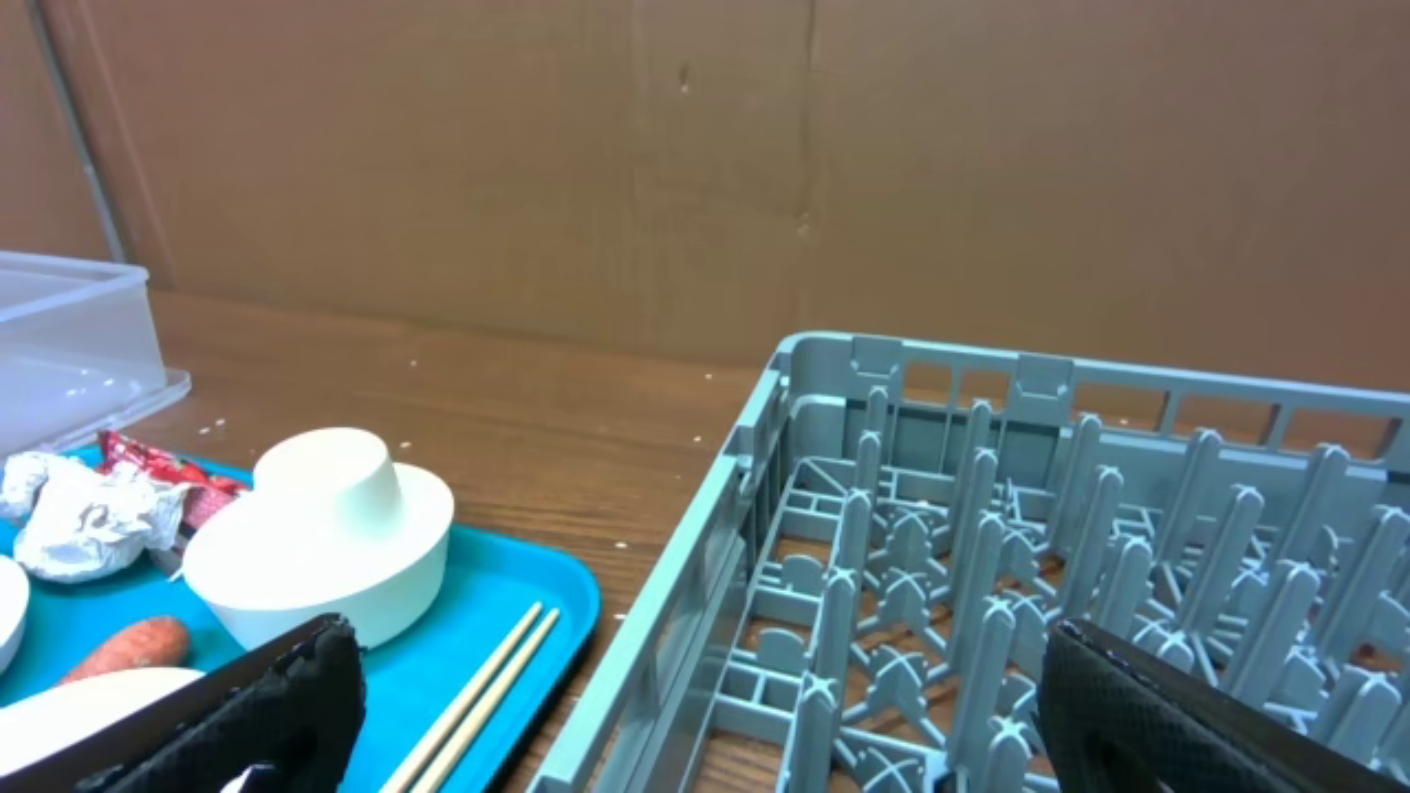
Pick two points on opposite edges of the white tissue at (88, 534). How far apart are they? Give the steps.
True size ~ 5.7 cm
Edge pixels: (83, 580), (96, 473)
Size in pixels = sqrt((96 - 83)**2 + (580 - 473)**2) = 108 px
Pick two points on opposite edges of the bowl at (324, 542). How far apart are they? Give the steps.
True size ~ 9.6 cm
Edge pixels: (254, 486), (411, 624)
Size in pixels = sqrt((411 - 254)**2 + (624 - 486)**2) = 209 px
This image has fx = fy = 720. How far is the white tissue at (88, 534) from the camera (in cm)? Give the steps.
Depth = focal length * true size / size in pixels = 720 * 5.7 / 108 = 38.0 cm
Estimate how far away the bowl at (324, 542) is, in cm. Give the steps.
Depth = focal length * true size / size in pixels = 720 * 9.6 / 209 = 33.1 cm
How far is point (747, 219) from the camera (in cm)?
59.4
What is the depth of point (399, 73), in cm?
64.1
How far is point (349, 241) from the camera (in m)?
0.738
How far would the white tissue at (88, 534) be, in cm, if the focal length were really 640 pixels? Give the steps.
Depth = focal length * true size / size in pixels = 640 * 5.7 / 108 = 33.8 cm
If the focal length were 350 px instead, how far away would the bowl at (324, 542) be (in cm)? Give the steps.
Depth = focal length * true size / size in pixels = 350 * 9.6 / 209 = 16.1 cm
